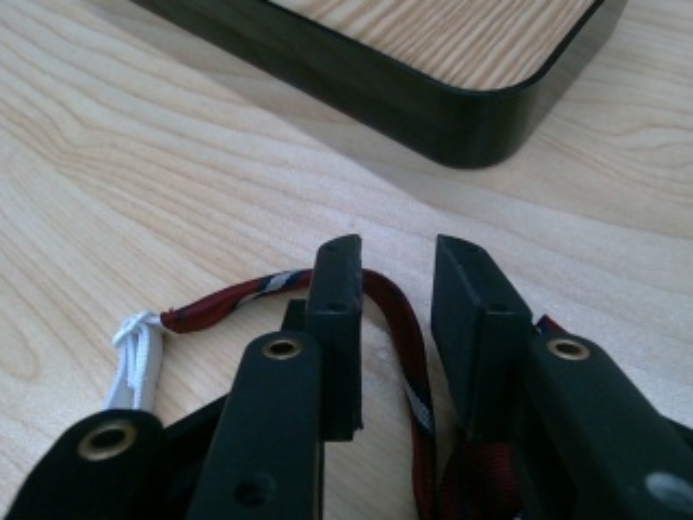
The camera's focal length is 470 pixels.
| point (367, 185) compared to the dark red strap at (399, 326), nearer | The dark red strap at (399, 326). |
| camera range to the black tray at (421, 98) | 12.2 cm. |
| straight-line distance point (5, 154) to the dark red strap at (399, 326) | 15.1 cm. |
